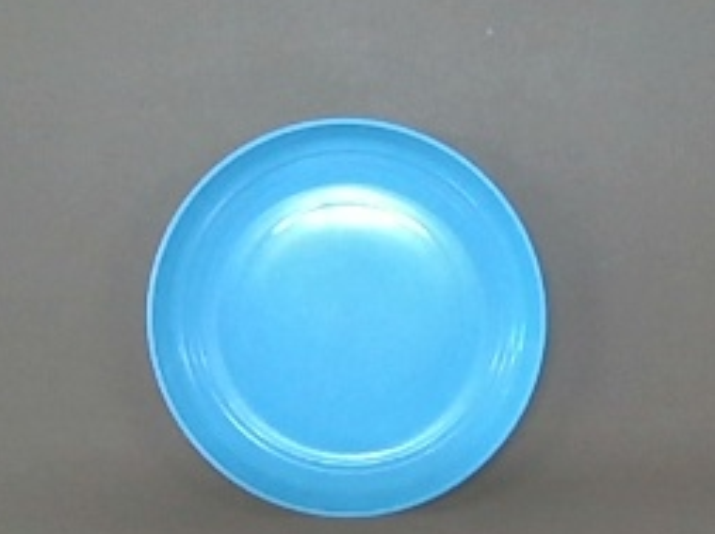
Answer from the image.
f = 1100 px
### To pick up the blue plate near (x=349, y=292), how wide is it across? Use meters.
0.196 meters

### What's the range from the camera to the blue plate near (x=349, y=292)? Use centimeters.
55.6 centimeters

